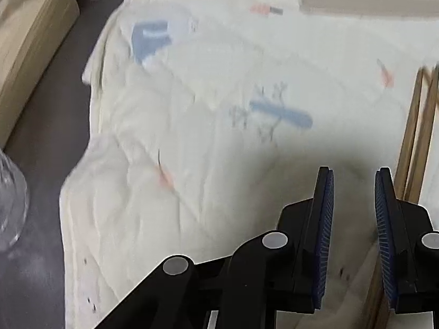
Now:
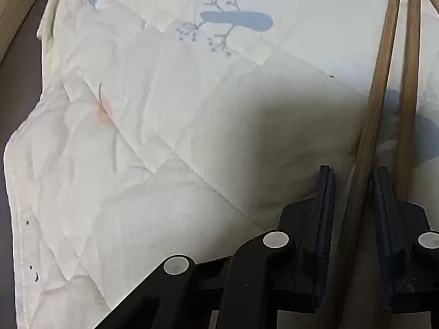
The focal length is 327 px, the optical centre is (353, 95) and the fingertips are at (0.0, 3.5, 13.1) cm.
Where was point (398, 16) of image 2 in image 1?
[416, 131]
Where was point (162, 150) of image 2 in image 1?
[223, 222]
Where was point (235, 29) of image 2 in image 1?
[281, 123]
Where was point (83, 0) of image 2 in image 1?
[130, 55]
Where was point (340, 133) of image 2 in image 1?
[362, 224]
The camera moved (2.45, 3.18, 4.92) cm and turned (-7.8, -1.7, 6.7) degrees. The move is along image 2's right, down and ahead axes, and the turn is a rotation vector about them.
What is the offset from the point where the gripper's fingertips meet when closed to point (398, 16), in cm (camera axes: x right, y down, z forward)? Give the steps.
Match in image 1: (416, 131)
Lens distortion: small
Without the rotation = (416, 131) rotated by (7.8, 1.7, -6.7) degrees = (427, 78)
Parallax in y = 78 - 16 = 62 px
Pixels from centre = 78 - 95 = -17 px
Depth = (focal length * move down - pixels from centre * move ahead) / parallax = (327 * 3.18 - (-17) * 4.92) / 62 = (1039.86 - (-83.64)) / 62 = 1123.5 / 62 = 18.1 cm
Right of the camera = (x - centre x) * depth / focal length = (398 - 353) * 18.1 / 327 = 2.5 cm
Down from the camera = (y - centre y) * depth / focal length = (16 - 95) * 18.1 / 327 = -4.4 cm
From the fingertips = (right, down, depth) - fingertips = (2.5, -4.4, 18.1) - (0.0, 3.5, 13.1) = (2.5, -7.9, 5.0) cm
Between the fingers? no
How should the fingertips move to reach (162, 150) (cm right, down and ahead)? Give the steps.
Match in image 1: (223, 222)
Lens distortion: too large to triangulate
Estimated depth ~ 12.7 cm
Right of the camera ~ -8.6 cm
Down from the camera ~ 2.5 cm
From the fingertips = (right, down, depth) - fingertips = (-8.6, 2.5, 12.7) - (0.0, 3.5, 13.1) = (-8.6, -1.0, -0.4) cm
Between the fingers? no
